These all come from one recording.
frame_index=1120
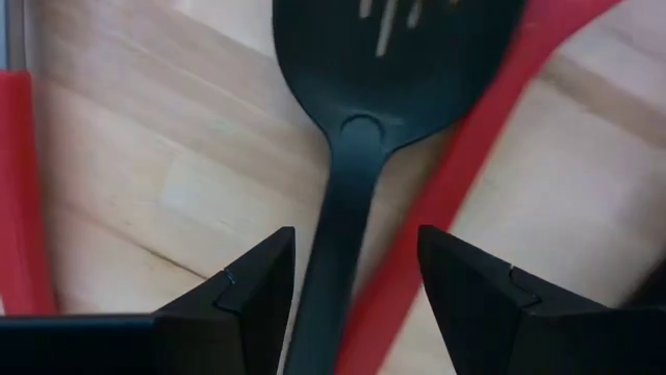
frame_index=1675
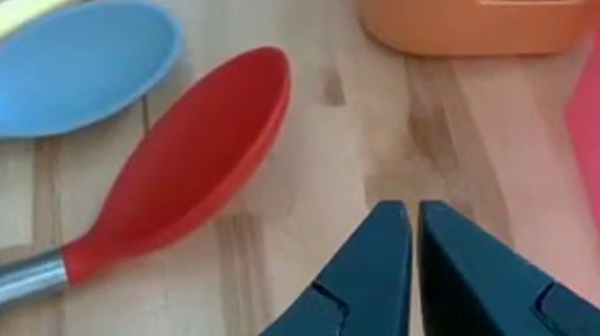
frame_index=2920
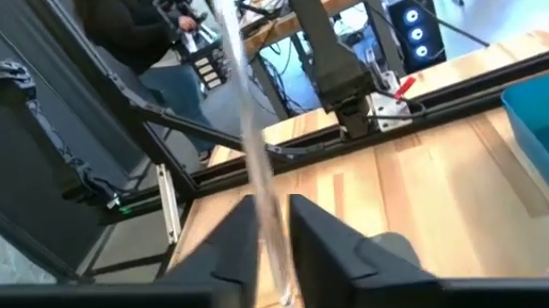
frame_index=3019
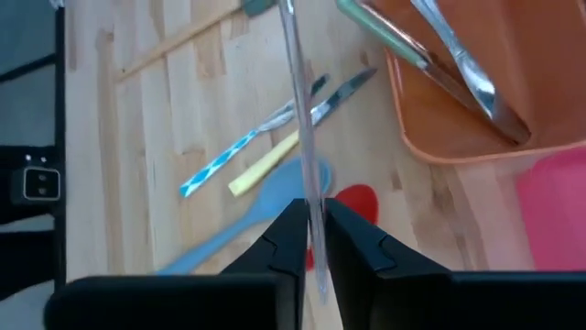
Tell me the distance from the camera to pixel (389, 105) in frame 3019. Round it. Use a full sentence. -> Pixel (389, 105) in frame 3019 sits 0.33 meters from the camera.
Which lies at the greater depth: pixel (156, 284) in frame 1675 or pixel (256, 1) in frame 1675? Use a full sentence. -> For pixel (156, 284) in frame 1675 versus pixel (256, 1) in frame 1675, the deeper object is pixel (256, 1) in frame 1675.
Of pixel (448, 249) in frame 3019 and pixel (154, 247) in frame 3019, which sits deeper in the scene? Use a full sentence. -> Between pixel (448, 249) in frame 3019 and pixel (154, 247) in frame 3019, the object deeper in the scene is pixel (154, 247) in frame 3019.
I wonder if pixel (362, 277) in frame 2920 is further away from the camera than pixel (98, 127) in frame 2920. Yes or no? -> No.
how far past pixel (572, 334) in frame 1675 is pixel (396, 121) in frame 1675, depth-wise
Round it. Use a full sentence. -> Relative to pixel (572, 334) in frame 1675, pixel (396, 121) in frame 1675 is further back by 0.23 meters.
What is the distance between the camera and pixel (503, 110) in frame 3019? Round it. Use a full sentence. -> The distance from the camera to pixel (503, 110) in frame 3019 comes out to 0.28 meters.
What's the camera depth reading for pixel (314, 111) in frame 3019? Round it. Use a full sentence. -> Pixel (314, 111) in frame 3019 appears at a camera distance of 0.35 meters.
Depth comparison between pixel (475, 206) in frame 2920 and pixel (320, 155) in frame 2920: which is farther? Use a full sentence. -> Between pixel (475, 206) in frame 2920 and pixel (320, 155) in frame 2920, the one lying at greater depth is pixel (320, 155) in frame 2920.
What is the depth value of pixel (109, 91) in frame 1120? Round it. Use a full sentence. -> Along the camera's viewing axis, pixel (109, 91) in frame 1120 is 0.13 meters out.
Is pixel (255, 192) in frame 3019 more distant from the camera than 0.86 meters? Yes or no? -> No.
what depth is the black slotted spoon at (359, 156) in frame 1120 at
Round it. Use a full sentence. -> The depth of the black slotted spoon at (359, 156) in frame 1120 is 0.11 meters.
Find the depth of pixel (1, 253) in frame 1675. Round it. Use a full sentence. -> The estimated depth of pixel (1, 253) in frame 1675 from the camera is 0.26 meters.
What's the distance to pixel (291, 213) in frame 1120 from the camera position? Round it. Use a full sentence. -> The image puts pixel (291, 213) in frame 1120 at a depth of 0.14 meters.
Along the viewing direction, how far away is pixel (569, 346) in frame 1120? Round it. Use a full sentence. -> Along the camera's viewing axis, pixel (569, 346) in frame 1120 is 0.05 meters out.
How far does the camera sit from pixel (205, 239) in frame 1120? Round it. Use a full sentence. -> The camera sees pixel (205, 239) in frame 1120 at a depth of 0.14 meters.
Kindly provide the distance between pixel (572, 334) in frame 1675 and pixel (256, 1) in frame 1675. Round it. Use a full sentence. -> A straight line from pixel (572, 334) in frame 1675 to pixel (256, 1) in frame 1675 would be 0.28 meters long.
